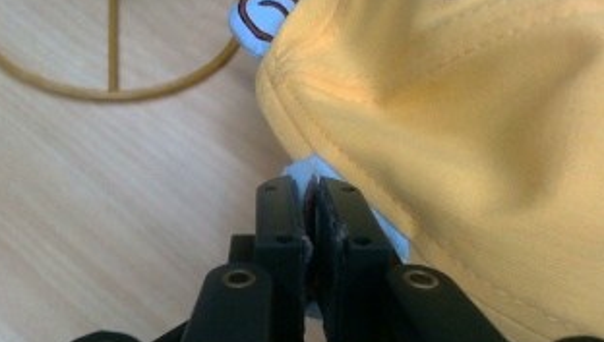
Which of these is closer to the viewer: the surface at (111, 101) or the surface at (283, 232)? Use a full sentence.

Checking the surface at (111, 101) against the surface at (283, 232), the one with less depth is the surface at (283, 232).

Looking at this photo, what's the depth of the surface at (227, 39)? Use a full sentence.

The range from the camera to the surface at (227, 39) is 10.1 inches.

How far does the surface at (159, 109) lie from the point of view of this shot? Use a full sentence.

The z-distance from the camera to the surface at (159, 109) is 8.6 inches.

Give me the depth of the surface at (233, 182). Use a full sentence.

The distance from the camera to the surface at (233, 182) is 8.2 inches.

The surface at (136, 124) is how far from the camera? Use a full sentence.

The range from the camera to the surface at (136, 124) is 8.3 inches.

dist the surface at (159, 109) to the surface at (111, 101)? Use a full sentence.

The distance from the surface at (159, 109) to the surface at (111, 101) is 1.0 inches.

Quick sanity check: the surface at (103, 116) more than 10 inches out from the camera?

no

